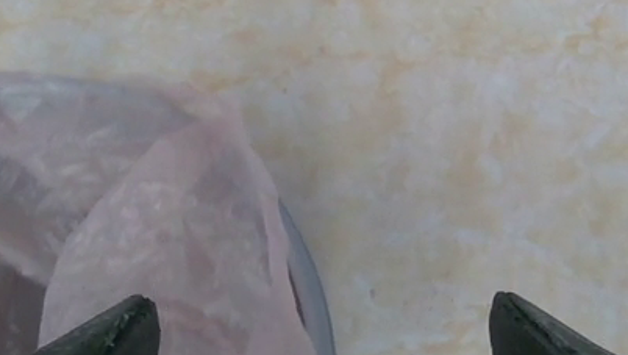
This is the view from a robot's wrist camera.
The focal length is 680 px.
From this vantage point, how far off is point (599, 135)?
~52.3 centimetres
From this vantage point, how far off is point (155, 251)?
~24.0 centimetres
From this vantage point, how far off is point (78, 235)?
~24.5 centimetres
